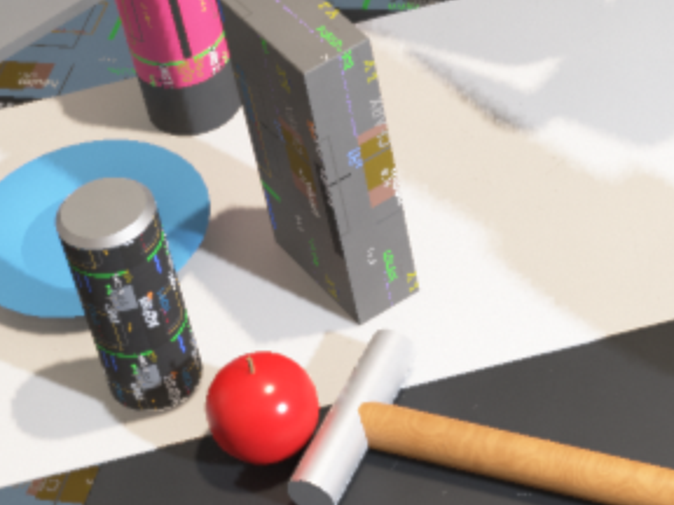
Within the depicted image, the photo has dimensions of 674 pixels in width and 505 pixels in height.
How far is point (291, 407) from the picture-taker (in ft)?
4.233

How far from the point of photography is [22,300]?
1.425 m

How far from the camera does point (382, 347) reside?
52.52 inches

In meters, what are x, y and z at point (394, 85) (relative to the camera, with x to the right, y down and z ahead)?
(0.035, -0.102, 1.525)

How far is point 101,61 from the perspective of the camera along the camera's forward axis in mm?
2597

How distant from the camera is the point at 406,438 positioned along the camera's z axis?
1.293m

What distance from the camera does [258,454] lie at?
1.297 meters

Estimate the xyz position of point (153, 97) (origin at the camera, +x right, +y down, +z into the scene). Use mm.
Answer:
(-111, -94, 1508)

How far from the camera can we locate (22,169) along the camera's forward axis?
59.19 inches

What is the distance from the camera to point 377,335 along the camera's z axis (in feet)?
4.405

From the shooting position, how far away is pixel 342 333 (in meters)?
1.383
